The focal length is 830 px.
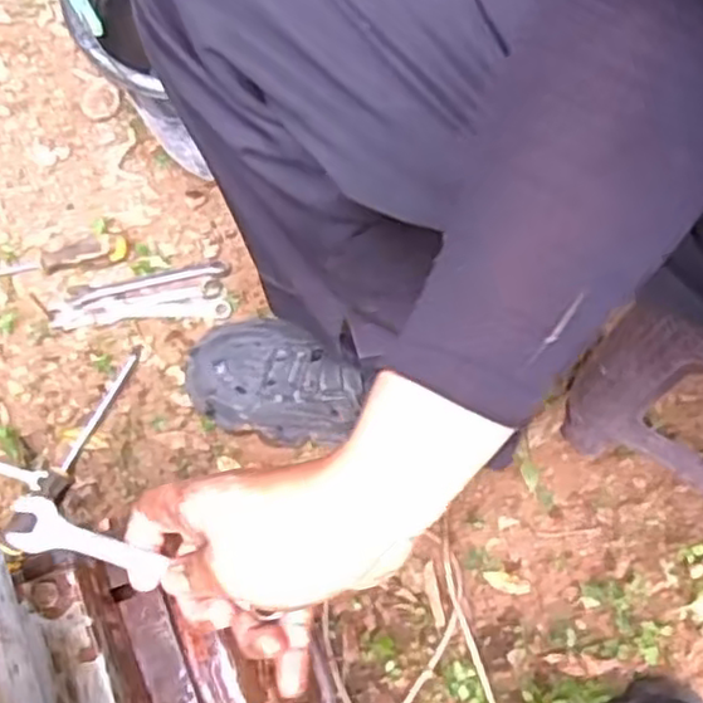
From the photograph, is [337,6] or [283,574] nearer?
[283,574]

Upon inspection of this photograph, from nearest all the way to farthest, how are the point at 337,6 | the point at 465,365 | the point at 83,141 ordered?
the point at 465,365
the point at 337,6
the point at 83,141

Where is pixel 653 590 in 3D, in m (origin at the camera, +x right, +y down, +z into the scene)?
(0.269, 0.214, 0.735)

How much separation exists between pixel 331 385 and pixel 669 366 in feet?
0.904

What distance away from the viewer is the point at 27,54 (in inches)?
38.91

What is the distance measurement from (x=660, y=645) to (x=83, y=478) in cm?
55.1

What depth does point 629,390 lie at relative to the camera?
0.675 meters

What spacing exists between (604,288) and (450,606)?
469 millimetres

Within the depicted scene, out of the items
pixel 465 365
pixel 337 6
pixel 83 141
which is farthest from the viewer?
pixel 83 141

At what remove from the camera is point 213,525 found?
35.5cm

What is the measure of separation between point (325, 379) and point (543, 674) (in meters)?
0.319

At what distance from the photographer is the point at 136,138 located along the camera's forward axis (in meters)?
0.935

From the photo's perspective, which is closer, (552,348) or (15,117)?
(552,348)

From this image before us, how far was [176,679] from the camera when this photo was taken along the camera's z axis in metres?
0.441

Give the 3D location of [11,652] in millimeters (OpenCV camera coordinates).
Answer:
(-139, 123, 328)

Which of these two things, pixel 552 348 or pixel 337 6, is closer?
pixel 552 348

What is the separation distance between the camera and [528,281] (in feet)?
1.097

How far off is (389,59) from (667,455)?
441mm

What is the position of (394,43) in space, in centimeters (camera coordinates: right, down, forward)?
(2.1, -15.2, 42.5)

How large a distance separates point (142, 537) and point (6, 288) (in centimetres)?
55.4

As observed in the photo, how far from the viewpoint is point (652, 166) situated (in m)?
0.329

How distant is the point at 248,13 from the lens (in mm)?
426

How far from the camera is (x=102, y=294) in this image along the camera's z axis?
34.16 inches
